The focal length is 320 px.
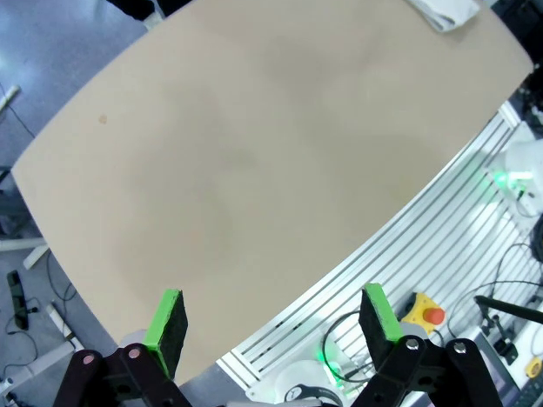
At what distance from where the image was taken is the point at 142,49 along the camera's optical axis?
0.558 m

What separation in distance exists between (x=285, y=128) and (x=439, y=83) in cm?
34.6

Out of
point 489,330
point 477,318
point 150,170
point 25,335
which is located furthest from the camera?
point 25,335

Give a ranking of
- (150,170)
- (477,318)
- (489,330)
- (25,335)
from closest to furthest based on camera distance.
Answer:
(150,170), (489,330), (477,318), (25,335)

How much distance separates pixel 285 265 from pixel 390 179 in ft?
0.808

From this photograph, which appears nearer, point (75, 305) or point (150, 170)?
point (150, 170)

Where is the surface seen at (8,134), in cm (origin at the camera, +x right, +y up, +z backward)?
(-161.9, 43.4, -142.7)

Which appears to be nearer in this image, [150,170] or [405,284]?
[150,170]

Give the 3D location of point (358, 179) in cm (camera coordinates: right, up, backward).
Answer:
(15.7, 4.3, -55.2)

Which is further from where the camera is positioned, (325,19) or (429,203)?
(429,203)

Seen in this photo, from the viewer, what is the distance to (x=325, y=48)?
56.3 cm

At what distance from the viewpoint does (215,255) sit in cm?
54.2

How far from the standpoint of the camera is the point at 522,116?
1.494m

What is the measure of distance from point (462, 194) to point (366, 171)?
0.340 m

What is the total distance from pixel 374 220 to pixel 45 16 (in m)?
2.339

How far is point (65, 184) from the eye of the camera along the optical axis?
21.36 inches

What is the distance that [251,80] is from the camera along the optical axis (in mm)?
557

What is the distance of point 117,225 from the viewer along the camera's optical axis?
1.775ft

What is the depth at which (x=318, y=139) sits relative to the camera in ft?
1.818

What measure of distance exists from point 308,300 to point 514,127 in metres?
0.766

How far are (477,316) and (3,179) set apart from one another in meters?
2.109

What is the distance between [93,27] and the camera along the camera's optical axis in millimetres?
1461

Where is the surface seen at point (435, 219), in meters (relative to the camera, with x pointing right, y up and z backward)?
(0.393, -0.037, -0.690)
